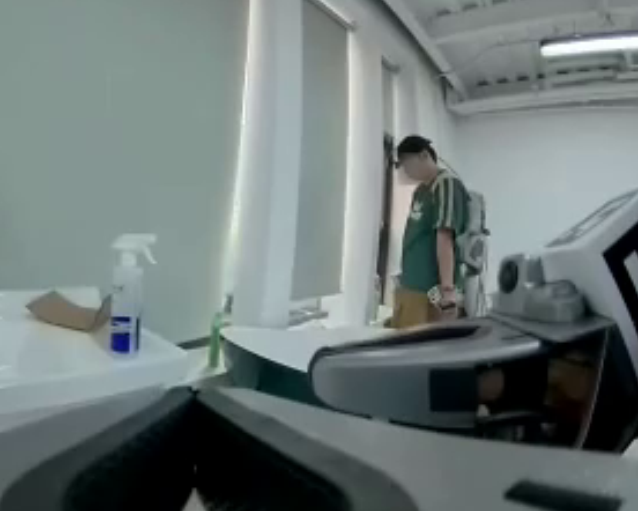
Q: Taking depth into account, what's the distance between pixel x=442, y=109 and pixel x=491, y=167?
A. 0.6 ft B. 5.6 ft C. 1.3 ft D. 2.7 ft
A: D
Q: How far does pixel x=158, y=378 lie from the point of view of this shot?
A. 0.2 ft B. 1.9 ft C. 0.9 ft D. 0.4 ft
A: B
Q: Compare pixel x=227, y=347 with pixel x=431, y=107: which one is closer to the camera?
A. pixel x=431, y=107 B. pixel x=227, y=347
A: B
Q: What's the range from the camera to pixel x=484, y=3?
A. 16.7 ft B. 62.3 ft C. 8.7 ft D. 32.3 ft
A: C
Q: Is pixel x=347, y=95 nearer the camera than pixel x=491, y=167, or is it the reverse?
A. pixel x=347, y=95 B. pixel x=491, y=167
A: A
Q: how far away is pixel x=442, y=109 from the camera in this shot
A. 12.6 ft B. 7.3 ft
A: A
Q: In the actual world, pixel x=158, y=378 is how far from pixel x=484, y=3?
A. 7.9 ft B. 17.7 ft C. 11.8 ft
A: C
